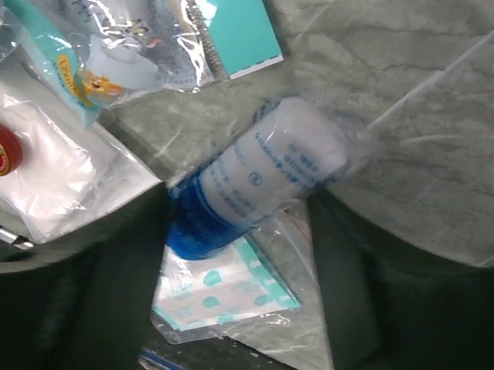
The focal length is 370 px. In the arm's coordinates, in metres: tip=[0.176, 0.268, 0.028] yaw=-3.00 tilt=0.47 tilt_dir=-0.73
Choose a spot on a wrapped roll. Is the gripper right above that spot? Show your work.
Wrapped roll: at (259, 175)
Where the gripper would land: (239, 190)
Offset right in the image ≈ 0.016 m
Offset up in the image ≈ 0.024 m
Image right, in the arm's axes = (cos(yaw), sin(yaw)) = (cos(-3.00), sin(-3.00)) = (-0.990, -0.141)
Image up, in the arm's axes = (-sin(yaw), cos(yaw)) = (0.141, -0.990)
Move = offset right × image right + offset up × image up = 0.016 × (-0.990, -0.141) + 0.024 × (0.141, -0.990) = (-0.012, -0.026) m
New position = tip + move = (0.176, 0.268) + (-0.012, -0.026) = (0.164, 0.242) m
Length of the move = √((-0.012)² + (-0.026)²) = 0.029 m
Lined up (within 0.02 m)? 0.029 ≥ 0.02, so no
